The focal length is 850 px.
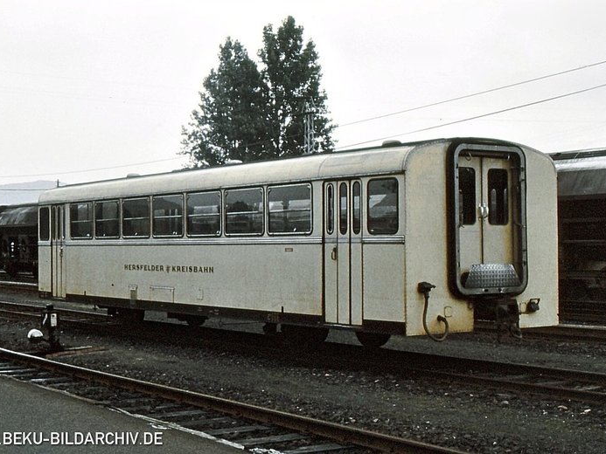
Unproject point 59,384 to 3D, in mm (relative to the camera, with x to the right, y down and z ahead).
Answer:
(-2976, 1925, 10347)

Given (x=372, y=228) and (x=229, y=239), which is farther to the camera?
(x=229, y=239)

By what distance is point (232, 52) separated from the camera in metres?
52.3

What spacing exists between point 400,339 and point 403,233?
4821mm

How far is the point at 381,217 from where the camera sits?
408 inches

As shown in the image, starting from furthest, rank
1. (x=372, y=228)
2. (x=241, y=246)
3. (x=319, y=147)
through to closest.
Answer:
(x=319, y=147)
(x=241, y=246)
(x=372, y=228)

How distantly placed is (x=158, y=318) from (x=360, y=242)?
9113 mm

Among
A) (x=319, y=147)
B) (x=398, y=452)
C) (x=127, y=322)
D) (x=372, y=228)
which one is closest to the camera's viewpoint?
(x=398, y=452)

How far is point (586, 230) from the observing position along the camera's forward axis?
17.8m

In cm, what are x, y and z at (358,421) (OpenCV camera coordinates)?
(53, 187, 819)

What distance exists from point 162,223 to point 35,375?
390 cm

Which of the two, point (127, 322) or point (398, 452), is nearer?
point (398, 452)

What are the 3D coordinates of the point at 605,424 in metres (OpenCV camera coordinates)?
(2.82, 1.85, 7.95)

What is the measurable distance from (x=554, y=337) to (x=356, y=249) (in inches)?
209

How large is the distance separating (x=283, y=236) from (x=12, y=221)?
25027 millimetres

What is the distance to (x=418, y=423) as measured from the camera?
804 centimetres

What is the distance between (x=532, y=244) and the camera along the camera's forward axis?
37.0 feet

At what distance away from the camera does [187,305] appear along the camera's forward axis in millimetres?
13675

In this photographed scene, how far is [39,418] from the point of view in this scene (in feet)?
26.6

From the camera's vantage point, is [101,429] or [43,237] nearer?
[101,429]

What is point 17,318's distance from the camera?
18708 mm

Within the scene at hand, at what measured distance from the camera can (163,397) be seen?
9303 millimetres

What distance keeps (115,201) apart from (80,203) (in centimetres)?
149
